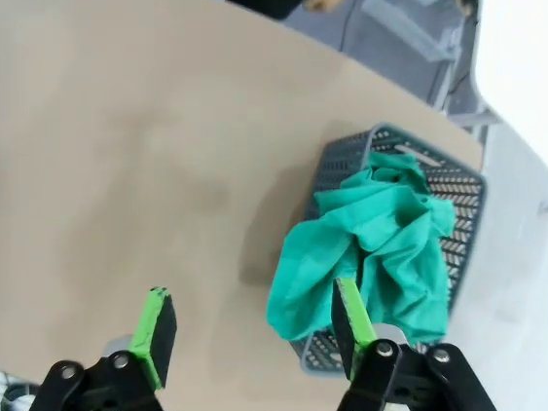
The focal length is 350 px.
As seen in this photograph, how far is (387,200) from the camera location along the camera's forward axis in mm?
321

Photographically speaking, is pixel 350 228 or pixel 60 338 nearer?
pixel 350 228

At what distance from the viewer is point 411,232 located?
321 mm

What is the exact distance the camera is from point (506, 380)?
1191 mm

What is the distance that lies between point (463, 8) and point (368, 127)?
168.2 centimetres

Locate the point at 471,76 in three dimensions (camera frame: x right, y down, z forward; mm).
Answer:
(403, -267, 612)

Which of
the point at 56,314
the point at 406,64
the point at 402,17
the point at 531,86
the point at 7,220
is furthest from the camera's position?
the point at 406,64

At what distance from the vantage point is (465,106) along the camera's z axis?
174.0 cm

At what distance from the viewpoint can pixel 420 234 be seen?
0.323 meters

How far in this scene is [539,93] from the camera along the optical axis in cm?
68.0

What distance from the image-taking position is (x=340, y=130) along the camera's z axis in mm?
496

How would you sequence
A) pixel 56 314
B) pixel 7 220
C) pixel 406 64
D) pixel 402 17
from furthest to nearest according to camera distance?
pixel 406 64
pixel 402 17
pixel 56 314
pixel 7 220

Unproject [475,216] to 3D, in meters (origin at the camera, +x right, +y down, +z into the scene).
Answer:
(0.287, 0.013, 0.448)

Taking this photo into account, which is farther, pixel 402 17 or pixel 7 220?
pixel 402 17

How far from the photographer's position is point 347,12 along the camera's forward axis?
1.460 metres

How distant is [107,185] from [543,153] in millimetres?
933

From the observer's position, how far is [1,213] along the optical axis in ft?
1.171

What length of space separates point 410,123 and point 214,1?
0.352 m

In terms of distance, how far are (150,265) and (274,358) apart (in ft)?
0.763

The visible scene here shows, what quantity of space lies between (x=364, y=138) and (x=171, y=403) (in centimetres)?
45.2

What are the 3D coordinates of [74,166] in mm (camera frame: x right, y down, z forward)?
(-245, -51, 386)

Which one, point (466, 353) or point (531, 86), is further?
point (466, 353)

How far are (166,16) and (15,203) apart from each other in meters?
0.310
